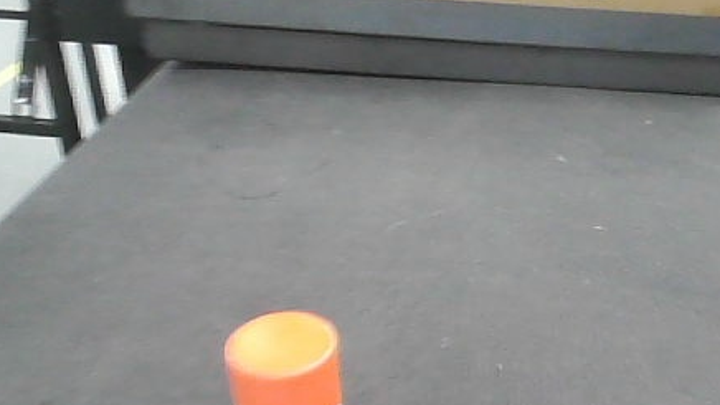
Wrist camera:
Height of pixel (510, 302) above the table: 0.000 metres
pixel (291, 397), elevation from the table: 0.068 metres
